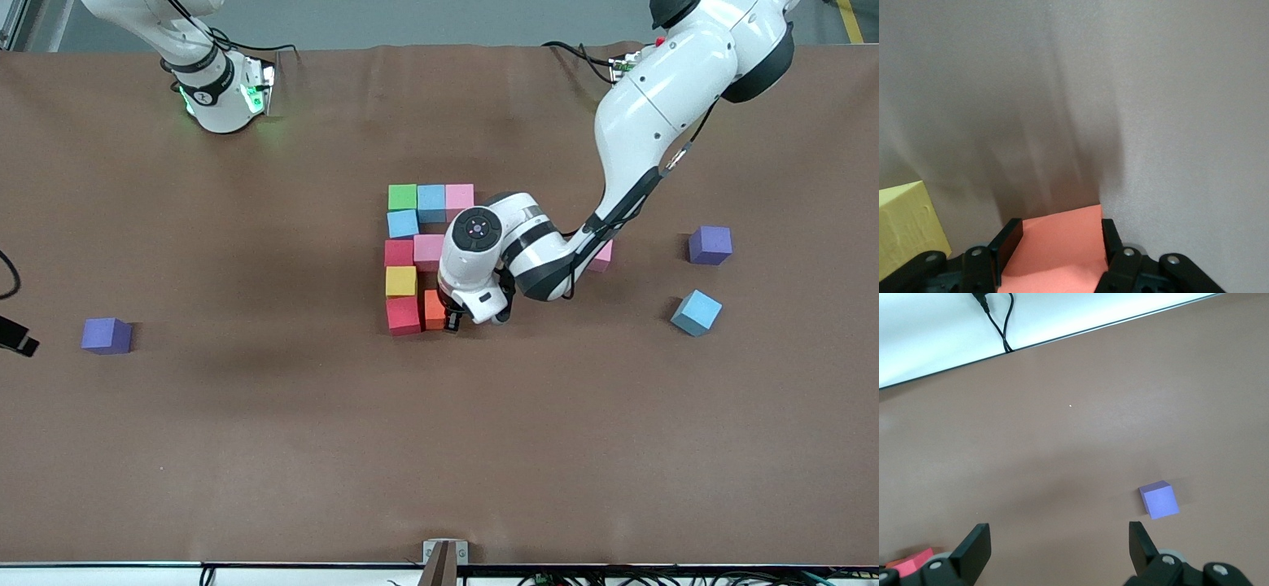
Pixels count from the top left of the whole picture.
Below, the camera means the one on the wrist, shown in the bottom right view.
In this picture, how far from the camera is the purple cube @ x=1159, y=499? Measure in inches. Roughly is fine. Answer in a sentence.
The range from the camera to the purple cube @ x=1159, y=499 is 20 inches.
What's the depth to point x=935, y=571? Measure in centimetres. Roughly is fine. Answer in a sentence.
The z-distance from the camera to point x=935, y=571 is 10 centimetres.
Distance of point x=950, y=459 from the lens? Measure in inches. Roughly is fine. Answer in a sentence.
From the lens, point x=950, y=459 is about 23 inches away.
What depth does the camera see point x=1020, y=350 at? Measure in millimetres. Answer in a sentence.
The z-distance from the camera to point x=1020, y=350 is 578 millimetres.
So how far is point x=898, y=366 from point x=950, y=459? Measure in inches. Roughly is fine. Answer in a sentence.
The actual distance between point x=898, y=366 and point x=950, y=459 is close to 11 inches.
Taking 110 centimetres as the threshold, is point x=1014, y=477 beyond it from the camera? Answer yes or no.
no
